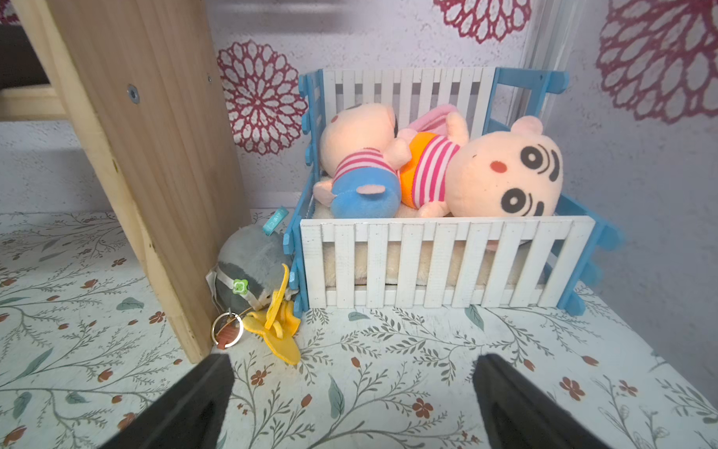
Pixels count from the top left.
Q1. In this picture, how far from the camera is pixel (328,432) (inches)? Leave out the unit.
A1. 7.7

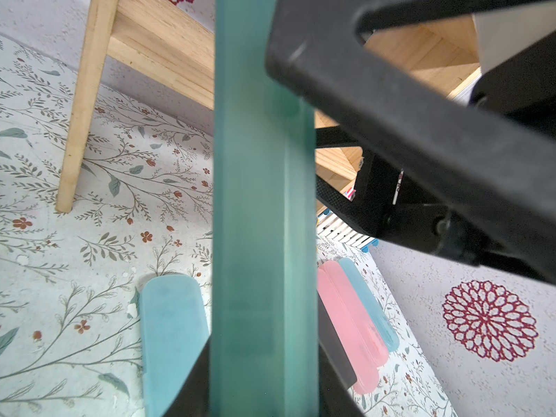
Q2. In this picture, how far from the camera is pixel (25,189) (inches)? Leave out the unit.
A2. 10.2

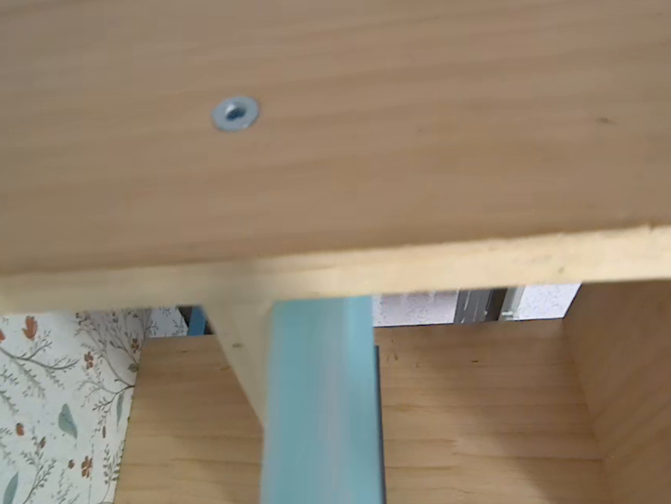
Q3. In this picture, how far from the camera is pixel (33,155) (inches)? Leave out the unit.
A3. 4.6

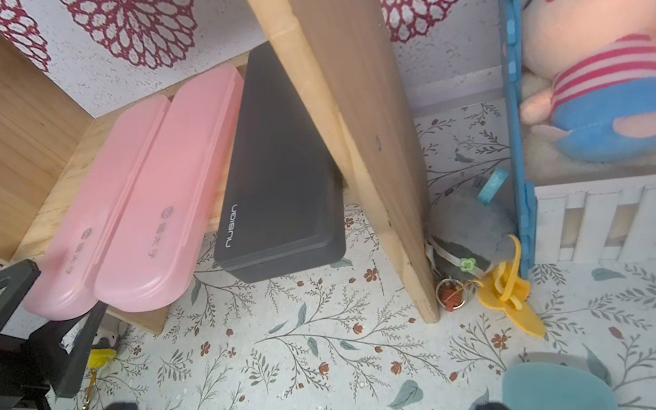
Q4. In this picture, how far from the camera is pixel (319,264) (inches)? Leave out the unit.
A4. 7.4

